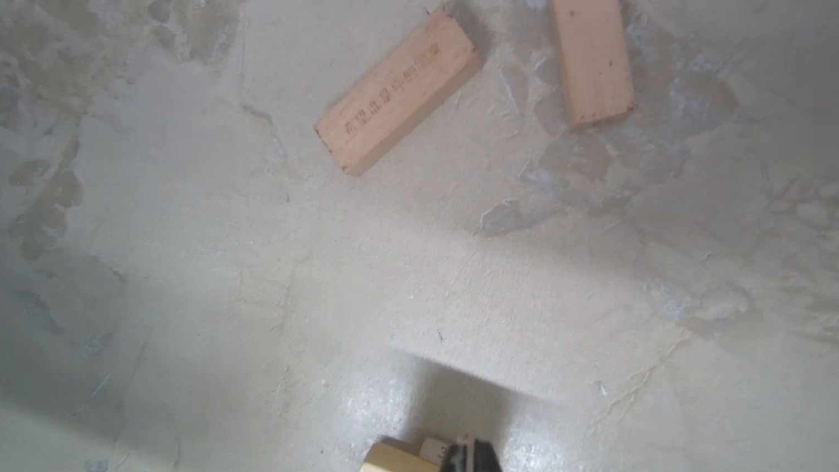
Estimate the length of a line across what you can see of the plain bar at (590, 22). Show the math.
Real size ≈ 2.5 cm
Opposite edges: (556, 28), (621, 18)
Size in pixels = √((621 − 556)² + (28 − 18)²) = 66 px
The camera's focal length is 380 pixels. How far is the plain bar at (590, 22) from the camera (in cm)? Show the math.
Distance = focal length × real size ÷ size in pixels = 380 × 2.5 ÷ 66 = 14.4 cm
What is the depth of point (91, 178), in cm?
20.3
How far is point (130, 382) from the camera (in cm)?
21.2
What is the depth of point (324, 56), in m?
0.178
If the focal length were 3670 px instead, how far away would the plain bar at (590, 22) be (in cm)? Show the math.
Distance = focal length × real size ÷ size in pixels = 3670 × 2.5 ÷ 66 = 139.0 cm
